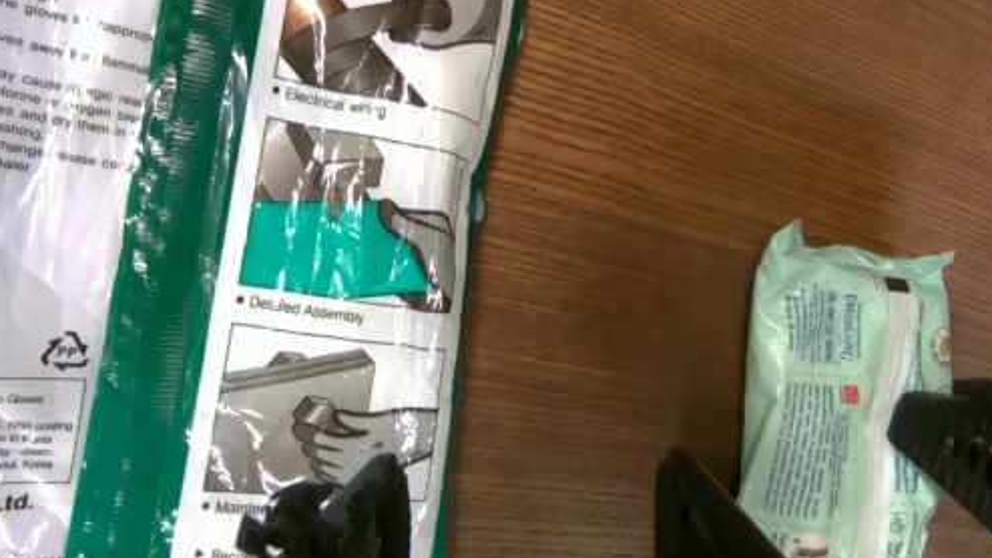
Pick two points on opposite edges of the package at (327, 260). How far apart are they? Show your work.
True size ~ 7.5 cm
Edges: (127, 230), (466, 282)
Size in pixels = sqrt((466 - 127)**2 + (282 - 230)**2) = 343 px
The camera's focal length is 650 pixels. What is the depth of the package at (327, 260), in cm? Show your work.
Depth = focal length * true size / size in pixels = 650 * 7.5 / 343 = 14.2 cm
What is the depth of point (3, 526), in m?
0.131
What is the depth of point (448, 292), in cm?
16.0
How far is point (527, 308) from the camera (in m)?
0.184
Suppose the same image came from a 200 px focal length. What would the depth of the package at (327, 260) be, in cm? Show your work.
Depth = focal length * true size / size in pixels = 200 * 7.5 / 343 = 4.4 cm
